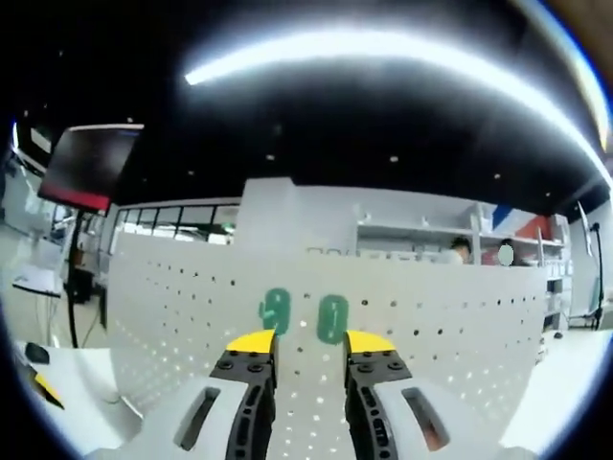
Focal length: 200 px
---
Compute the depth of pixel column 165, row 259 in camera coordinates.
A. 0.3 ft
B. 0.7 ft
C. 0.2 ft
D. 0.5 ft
B

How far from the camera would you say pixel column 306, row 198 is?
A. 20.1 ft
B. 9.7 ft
B

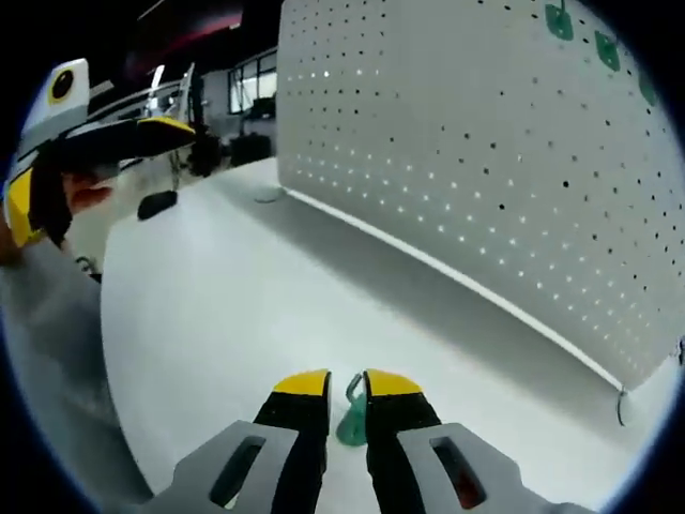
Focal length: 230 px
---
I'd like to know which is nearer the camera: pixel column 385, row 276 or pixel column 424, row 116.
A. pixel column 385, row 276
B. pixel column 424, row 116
B

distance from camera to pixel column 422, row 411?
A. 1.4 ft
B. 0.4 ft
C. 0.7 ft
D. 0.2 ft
D

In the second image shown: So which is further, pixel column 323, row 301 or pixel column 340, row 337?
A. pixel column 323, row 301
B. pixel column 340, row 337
A

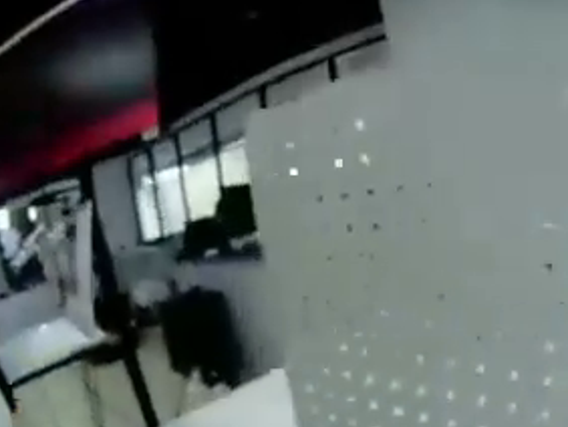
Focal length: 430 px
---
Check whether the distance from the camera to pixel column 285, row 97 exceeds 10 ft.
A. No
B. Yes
B

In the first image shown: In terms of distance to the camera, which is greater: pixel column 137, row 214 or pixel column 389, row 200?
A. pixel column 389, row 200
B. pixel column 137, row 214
B

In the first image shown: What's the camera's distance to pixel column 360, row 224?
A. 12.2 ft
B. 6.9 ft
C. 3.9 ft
B

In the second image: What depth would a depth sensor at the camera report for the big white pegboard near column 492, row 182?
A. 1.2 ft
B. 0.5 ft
B

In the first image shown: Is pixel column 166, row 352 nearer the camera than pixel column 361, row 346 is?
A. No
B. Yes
A

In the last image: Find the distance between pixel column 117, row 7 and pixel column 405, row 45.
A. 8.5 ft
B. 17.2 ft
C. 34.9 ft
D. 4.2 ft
A

